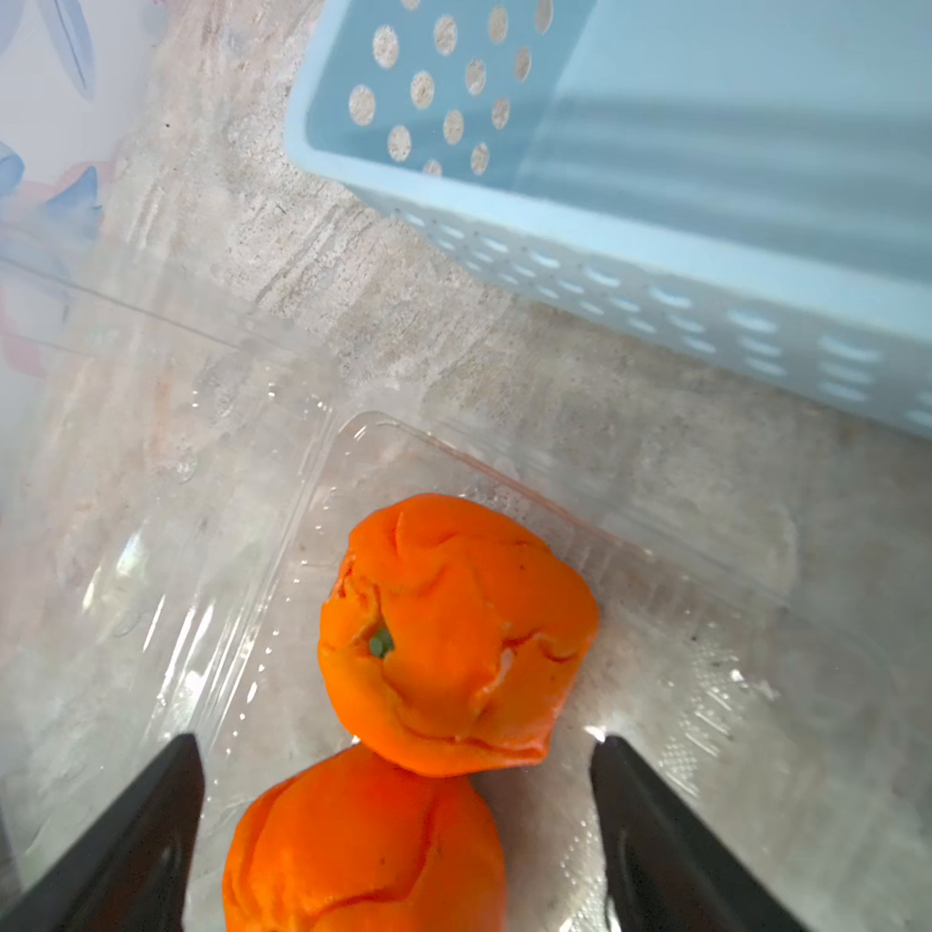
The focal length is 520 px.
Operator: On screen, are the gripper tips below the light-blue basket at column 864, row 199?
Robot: yes
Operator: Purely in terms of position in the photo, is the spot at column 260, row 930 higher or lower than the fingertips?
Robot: lower
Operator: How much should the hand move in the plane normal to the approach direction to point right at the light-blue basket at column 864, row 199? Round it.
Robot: right 10 centimetres / up 9 centimetres
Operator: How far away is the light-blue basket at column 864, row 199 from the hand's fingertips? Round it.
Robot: approximately 15 centimetres
